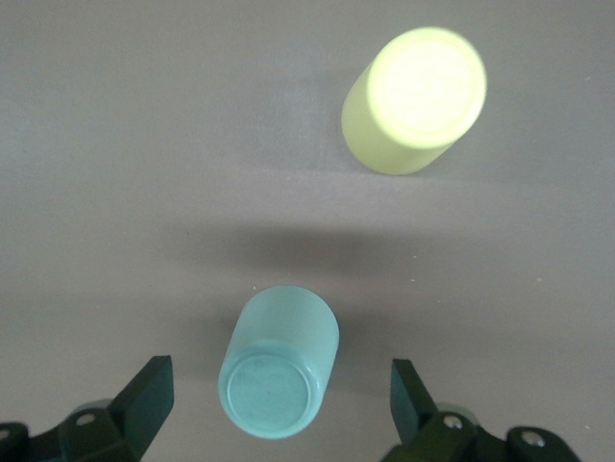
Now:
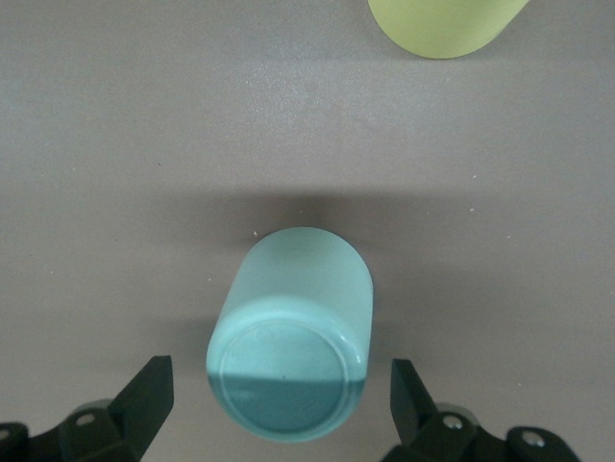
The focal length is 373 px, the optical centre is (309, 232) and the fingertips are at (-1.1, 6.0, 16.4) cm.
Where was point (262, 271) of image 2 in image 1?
[258, 319]
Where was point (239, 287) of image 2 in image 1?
[242, 327]
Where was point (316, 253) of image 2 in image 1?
[297, 308]
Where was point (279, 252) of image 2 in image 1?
[270, 305]
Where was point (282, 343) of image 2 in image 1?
[269, 371]
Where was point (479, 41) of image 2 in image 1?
[418, 166]
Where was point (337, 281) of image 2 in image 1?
[310, 330]
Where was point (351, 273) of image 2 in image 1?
[321, 324]
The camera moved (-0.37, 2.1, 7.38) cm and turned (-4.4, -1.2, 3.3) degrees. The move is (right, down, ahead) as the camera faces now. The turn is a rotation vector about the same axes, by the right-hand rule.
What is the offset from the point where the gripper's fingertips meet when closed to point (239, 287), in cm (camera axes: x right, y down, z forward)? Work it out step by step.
Same point in image 1: (242, 327)
Lens distortion: small
Corrected for the turn = (242, 327) rotated by (4.4, 1.2, -3.3) degrees = (256, 300)
Shift in x = 256 - 239 = 17 px
Pixels from centre = 256 - 309 = -53 px
Depth = (focal length * move right - pixels from centre * move ahead) / shift = (373 * (-0.37) - (-53) * 7.38) / 17 = (-138.01 - (-391.14)) / 17 = 253.13 / 17 = 14.9 cm
Right of the camera = (x - centre x) * depth / focal length = (239 - 309) * 14.9 / 373 = -2.8 cm
Down from the camera = (y - centre y) * depth / focal length = (287 - 232) * 14.9 / 373 = 2.2 cm
Offset = (right, down, depth) - fingertips = (-2.8, 2.2, 14.9) - (-1.1, 6.0, 16.4) = (-1.7, -3.8, -1.5) cm
Between the fingers? no
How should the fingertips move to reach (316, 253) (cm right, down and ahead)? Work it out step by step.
Same point in image 1: (297, 308)
Lens distortion: small
Corrected for the turn = (297, 308) rotated by (4.4, 1.2, -3.3) degrees = (308, 279)
Shift in y = 279 - 253 = 26 px
Pixels from centre = 279 - 232 = 47 px
Depth = (focal length * move down - pixels from centre * move ahead) / shift = (373 * 2.1 - 47 * 7.38) / 26 = (783.3 - 346.86) / 26 = 436.44 / 26 = 16.8 cm
Right of the camera = (x - centre x) * depth / focal length = (316 - 309) * 16.8 / 373 = 0.3 cm
Down from the camera = (y - centre y) * depth / focal length = (253 - 232) * 16.8 / 373 = 0.9 cm
Offset = (right, down, depth) - fingertips = (0.3, 0.9, 16.8) - (-1.1, 6.0, 16.4) = (1.4, -5.1, 0.4) cm
Between the fingers? no
